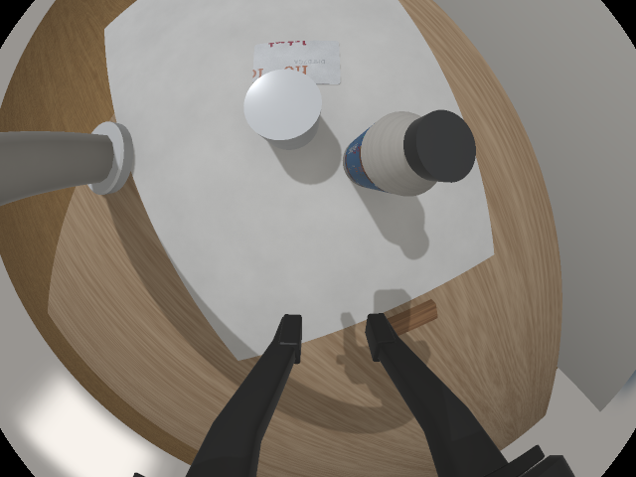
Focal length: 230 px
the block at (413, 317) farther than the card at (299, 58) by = 0.07 m
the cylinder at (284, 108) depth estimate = 0.14 m
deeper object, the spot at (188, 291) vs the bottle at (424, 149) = the spot at (188, 291)
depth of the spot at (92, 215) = 0.21 m
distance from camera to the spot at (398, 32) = 0.17 m
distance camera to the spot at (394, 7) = 0.16 m
